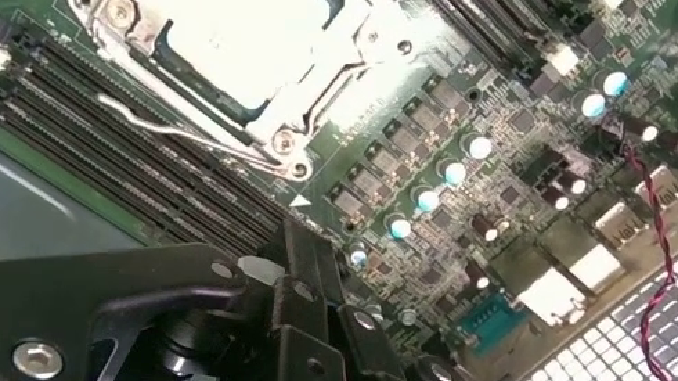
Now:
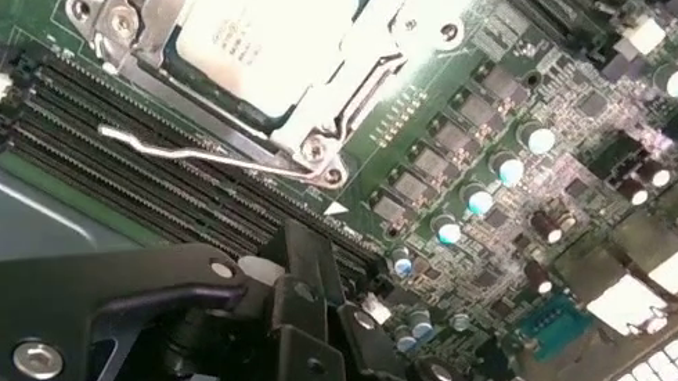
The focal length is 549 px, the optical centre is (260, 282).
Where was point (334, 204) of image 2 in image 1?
[298, 197]
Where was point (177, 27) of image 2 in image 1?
[169, 21]
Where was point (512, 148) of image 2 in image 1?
[456, 155]
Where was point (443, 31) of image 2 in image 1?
[400, 46]
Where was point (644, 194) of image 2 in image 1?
[565, 201]
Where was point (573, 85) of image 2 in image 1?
[507, 102]
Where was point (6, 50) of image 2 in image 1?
[11, 25]
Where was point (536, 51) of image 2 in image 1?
[476, 71]
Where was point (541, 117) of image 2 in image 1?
[481, 128]
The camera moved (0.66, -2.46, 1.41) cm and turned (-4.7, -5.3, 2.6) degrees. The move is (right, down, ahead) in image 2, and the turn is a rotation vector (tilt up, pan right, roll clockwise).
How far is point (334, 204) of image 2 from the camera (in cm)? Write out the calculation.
Match in image 1: (298, 197)
Lens distortion: small
With the camera's turn undone = (298, 197) rotated by (4.7, 5.3, -2.6) degrees = (346, 146)
Shift in y = 146 − 204 = -58 px
Pixels from centre = 146 − 282 = -136 px
Depth = (focal length × move down − pixels from centre × move ahead) ÷ shift = (549 × (-2.46) − (-136) × 1.41) ÷ (-58) = (-1350.54 − (-191.76)) ÷ (-58) = -1158.78 ÷ (-58) = 20.0 cm
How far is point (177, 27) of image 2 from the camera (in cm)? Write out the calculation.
Match in image 1: (169, 21)
Lens distortion: small
With the camera's turn undone = (169, 21) rotated by (4.7, 5.3, -2.6) degrees = (205, -29)
Shift in y = -29 − 27 = -56 px
Pixels from centre = -29 − 282 = -311 px
Depth = (focal length × move down − pixels from centre × move ahead) ÷ shift = (549 × (-2.46) − (-311) × 1.41) ÷ (-56) = (-1350.54 − (-438.51)) ÷ (-56) = -912.03 ÷ (-56) = 16.3 cm
